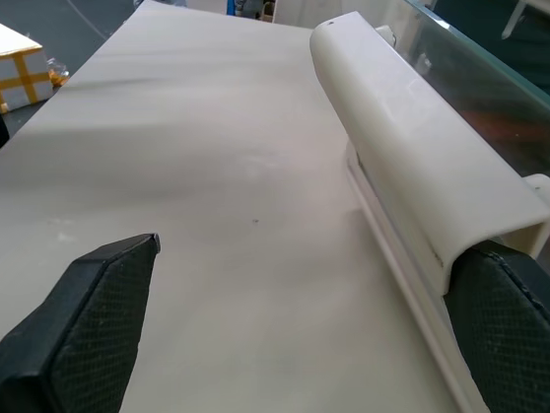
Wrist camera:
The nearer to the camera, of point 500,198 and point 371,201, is point 500,198.
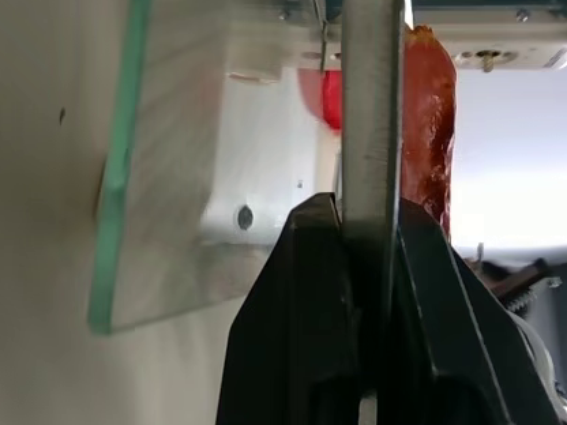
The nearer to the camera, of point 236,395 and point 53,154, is point 236,395.
